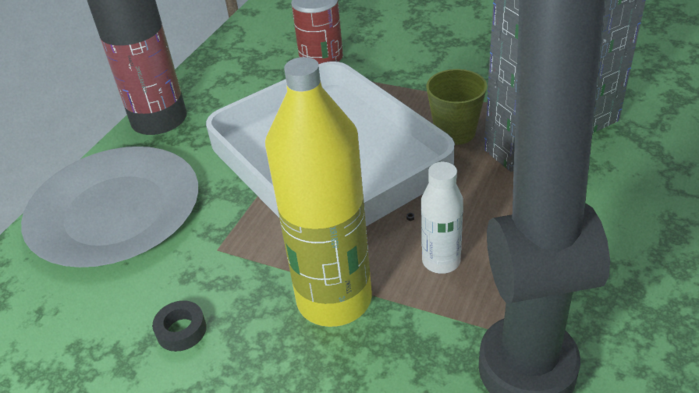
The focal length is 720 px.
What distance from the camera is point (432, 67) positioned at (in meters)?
1.175

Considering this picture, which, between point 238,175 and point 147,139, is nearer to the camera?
point 238,175

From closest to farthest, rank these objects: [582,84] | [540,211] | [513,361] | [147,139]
[582,84] < [540,211] < [513,361] < [147,139]

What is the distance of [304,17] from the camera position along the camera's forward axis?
1.132m

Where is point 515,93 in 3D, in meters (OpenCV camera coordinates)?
(0.204, -0.127, 0.891)

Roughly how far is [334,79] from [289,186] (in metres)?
0.506

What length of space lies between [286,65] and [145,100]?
0.489m

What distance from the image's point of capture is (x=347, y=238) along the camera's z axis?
0.723m

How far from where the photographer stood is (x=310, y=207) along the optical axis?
0.683 metres

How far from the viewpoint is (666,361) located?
29.26 inches

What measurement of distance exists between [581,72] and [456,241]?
35.1 centimetres

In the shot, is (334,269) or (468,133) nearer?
(334,269)

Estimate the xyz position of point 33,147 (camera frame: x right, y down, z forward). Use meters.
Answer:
(-1.090, -0.168, 2.496)

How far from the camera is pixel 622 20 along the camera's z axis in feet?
2.977

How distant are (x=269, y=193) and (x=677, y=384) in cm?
51.4

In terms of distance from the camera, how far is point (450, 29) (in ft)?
4.131

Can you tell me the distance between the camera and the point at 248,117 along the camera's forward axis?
1.092 meters
